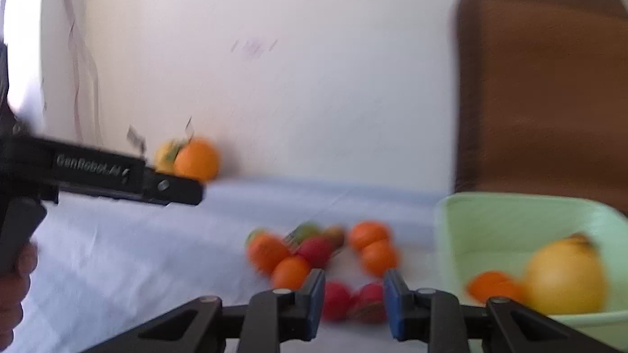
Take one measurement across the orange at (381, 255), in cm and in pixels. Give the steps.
Actual size ≈ 2.8 cm
Edges: (364, 267), (393, 248)
Apparent size = √((393 - 364)² + (267 - 248)²) = 35 px
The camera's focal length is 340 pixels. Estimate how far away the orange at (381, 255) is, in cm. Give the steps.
Distance = focal length × actual size / apparent size = 340 × 2.8 / 35 = 27.2 cm
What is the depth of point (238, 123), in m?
0.56
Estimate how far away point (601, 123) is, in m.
0.36
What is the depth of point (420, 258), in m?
0.30
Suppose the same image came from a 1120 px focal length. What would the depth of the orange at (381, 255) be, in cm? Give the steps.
Distance = focal length × actual size / apparent size = 1120 × 2.8 / 35 = 89.6 cm
